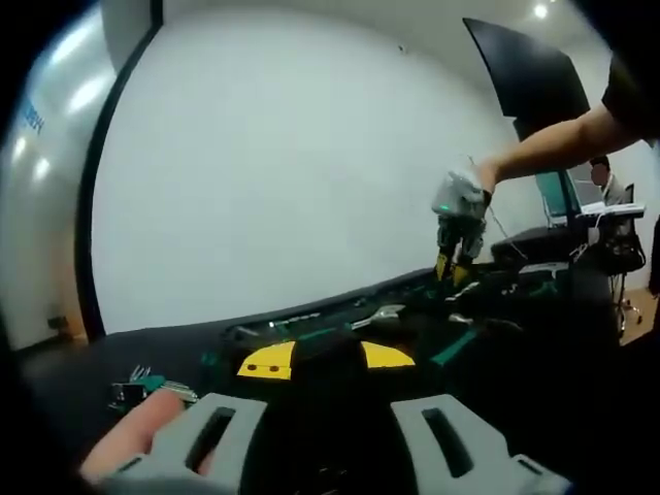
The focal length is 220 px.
Question: What distance is the spot at pixel <254, 224> from the camera at? (Unit: centimetres) Reply in plain English.
Answer: Relative to the camera, the spot at pixel <254, 224> sits at a depth of 60.4 centimeters.

Question: please estimate depth for the spot at pixel <433, 261>
(Unit: centimetres) Reply in plain English.
Answer: The range from the camera to the spot at pixel <433, 261> is 89.4 centimeters.

Question: In this picture, how far from the camera is the spot at pixel <505, 166>? (Unit: centimetres) Reply in plain English.
Answer: The spot at pixel <505, 166> appears at a camera distance of 29.9 centimeters.

Question: Can you estimate how far the spot at pixel <442, 279> is from the spot at pixel <360, 78>? (Unit: centimetres) Reply in plain English.
Answer: The distance separating the spot at pixel <360, 78> and the spot at pixel <442, 279> is roughly 102.1 centimeters.

Question: From where the camera is, is the spot at pixel <393, 66> the more distant one compared to the spot at pixel <360, 78>?
Answer: Yes.

Question: I want to know how far the spot at pixel <442, 279> is from the camera. (Unit: centimetres) Reply in plain English.
Answer: The distance between the lens and the spot at pixel <442, 279> is 36.4 centimeters.

Question: camera to the spot at pixel <259, 95> distance pls
(Unit: centimetres) Reply in plain English.
Answer: From the lens, the spot at pixel <259, 95> is about 63.5 centimeters away.

